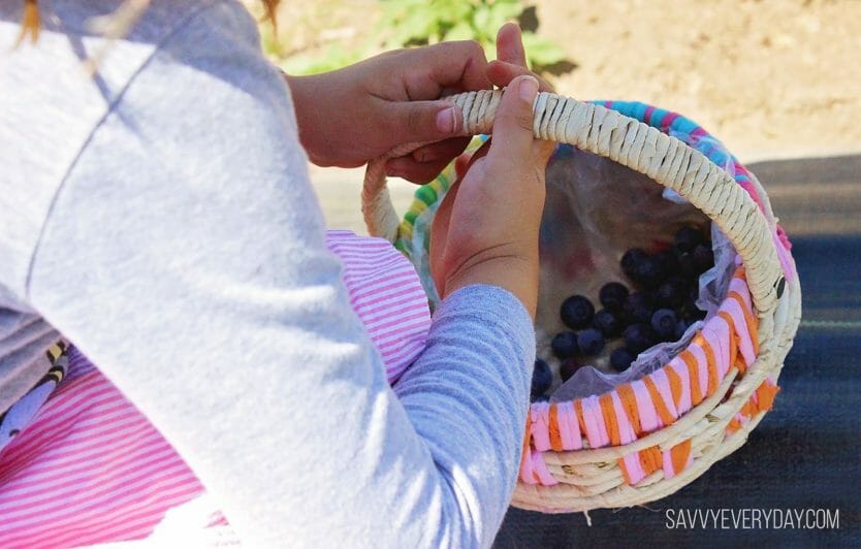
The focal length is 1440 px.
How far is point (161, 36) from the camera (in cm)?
43.4
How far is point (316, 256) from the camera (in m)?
0.45
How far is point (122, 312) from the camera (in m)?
0.44
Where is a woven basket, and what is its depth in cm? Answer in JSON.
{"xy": [703, 373], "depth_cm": 64.2}
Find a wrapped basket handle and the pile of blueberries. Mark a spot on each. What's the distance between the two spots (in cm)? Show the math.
Wrapped basket handle: pixel (631, 155), depth ≈ 60.7 cm
Pile of blueberries: pixel (633, 308), depth ≈ 81.1 cm
Difference in the image plane ≈ 7.5 cm
Depth difference = 81.1 - 60.7 = 20.4 cm
Straight-line distance = √(difference in the image plane² + depth difference²) = √(7.5² + 20.4²) = 21.7 cm
